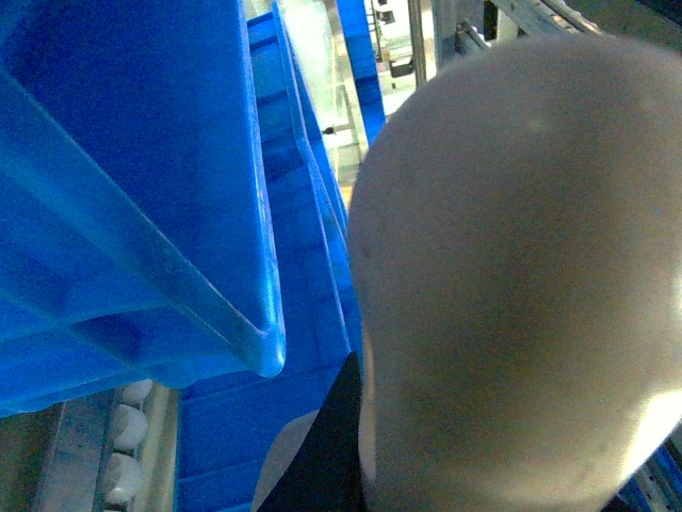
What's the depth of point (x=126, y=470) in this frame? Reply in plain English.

The estimated depth of point (x=126, y=470) from the camera is 30.0 cm.

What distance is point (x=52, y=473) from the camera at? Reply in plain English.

From where the picture was taken, point (x=52, y=473) is about 23.7 cm away.

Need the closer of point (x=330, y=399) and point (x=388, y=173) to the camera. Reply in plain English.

In the comparison between point (x=330, y=399) and point (x=388, y=173), the closer to the camera is point (x=388, y=173).

